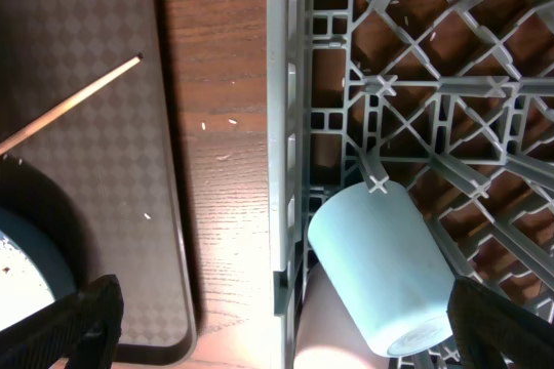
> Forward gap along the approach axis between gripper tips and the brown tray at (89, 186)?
205 mm
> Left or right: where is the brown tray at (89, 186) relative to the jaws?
left
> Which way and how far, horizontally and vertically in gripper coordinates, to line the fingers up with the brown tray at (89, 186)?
left 188 mm, down 59 mm
